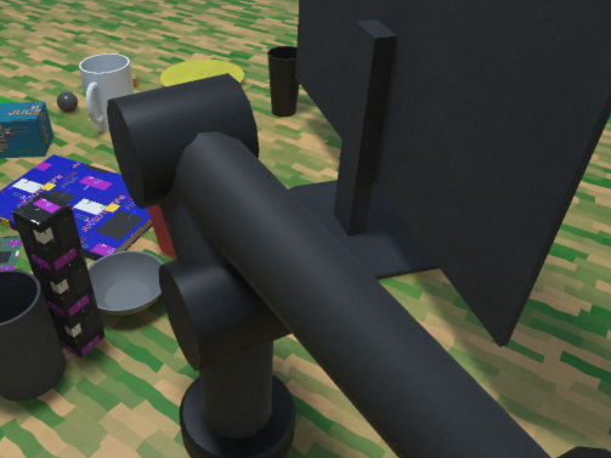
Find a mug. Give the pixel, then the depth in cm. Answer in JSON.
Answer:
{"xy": [17, 343], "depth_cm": 50.5}

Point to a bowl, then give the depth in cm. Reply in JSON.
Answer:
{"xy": [125, 282], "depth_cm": 69.4}

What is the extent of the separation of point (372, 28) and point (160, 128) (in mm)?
342

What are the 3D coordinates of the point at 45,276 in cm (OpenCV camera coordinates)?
(-25.9, 4.7, 53.3)

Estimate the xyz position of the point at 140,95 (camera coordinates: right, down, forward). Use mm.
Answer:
(-120, -97, 400)

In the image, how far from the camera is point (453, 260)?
0.587m

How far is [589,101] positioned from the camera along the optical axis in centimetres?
39.9

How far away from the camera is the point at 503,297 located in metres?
0.518

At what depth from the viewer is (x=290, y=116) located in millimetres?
1076

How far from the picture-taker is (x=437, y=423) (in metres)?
0.315

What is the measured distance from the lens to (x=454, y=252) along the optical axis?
58.2 centimetres

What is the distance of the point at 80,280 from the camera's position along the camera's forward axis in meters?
0.558

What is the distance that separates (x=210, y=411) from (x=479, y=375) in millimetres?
300

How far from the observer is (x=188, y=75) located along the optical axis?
3.927ft

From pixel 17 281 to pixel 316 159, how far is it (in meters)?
0.542
